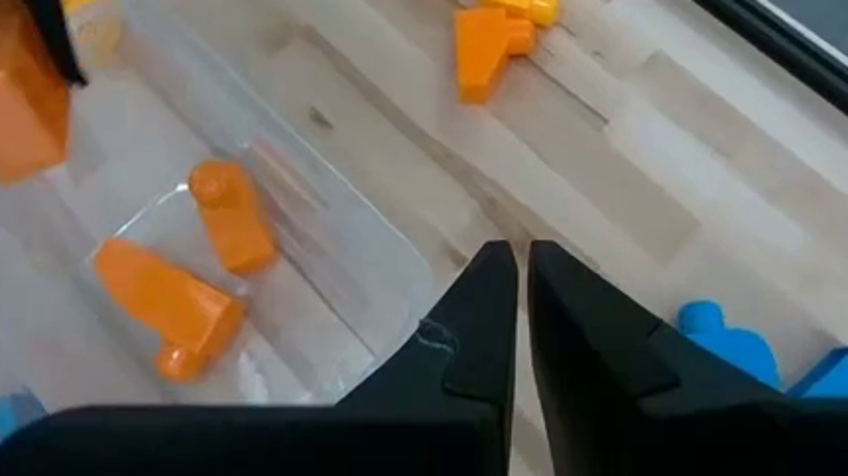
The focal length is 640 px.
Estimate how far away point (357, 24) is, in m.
0.50
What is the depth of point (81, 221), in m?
0.45
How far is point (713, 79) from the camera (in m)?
0.48
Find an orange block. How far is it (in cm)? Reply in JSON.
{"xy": [166, 297], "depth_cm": 39.3}
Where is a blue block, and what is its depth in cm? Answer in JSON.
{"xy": [703, 323], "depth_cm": 39.0}
